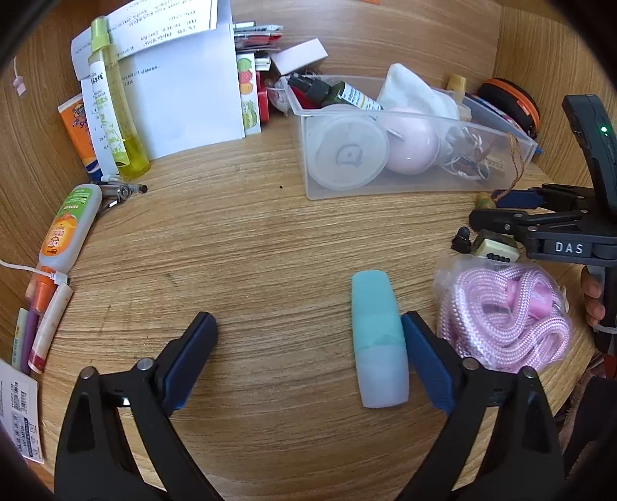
<question>Can you tell if the surface at column 299, row 290 is closer to the camera than the surface at column 492, row 160? Return a boolean.</question>
<answer>true</answer>
<question>Find the depth of the surface at column 452, row 307. Use inches. No need to be exact.</question>
<answer>about 4 inches</answer>
<question>Which is nearest the camera out of the surface at column 127, row 343 and the surface at column 449, row 115?</question>
<answer>the surface at column 127, row 343</answer>
<question>Guess how far the surface at column 170, row 363 is from the lens. Use inches. No need to be exact.</question>
<answer>about 3 inches</answer>
<question>Give the depth of the surface at column 240, row 246 relative to the camera. Use inches. No need to be exact.</question>
<answer>about 6 inches</answer>
